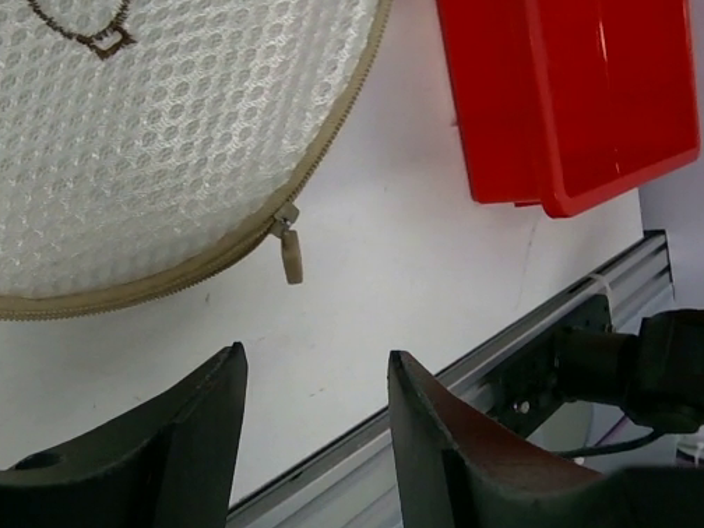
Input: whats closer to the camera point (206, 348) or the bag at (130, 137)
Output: The bag at (130, 137)
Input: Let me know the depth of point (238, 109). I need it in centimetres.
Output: 13.3 cm
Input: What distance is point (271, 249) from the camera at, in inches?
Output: 12.0 in
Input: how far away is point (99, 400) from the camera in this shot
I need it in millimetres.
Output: 242 mm
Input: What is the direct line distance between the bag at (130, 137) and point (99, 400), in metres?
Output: 0.159 m
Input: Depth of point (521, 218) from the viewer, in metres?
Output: 0.473 m
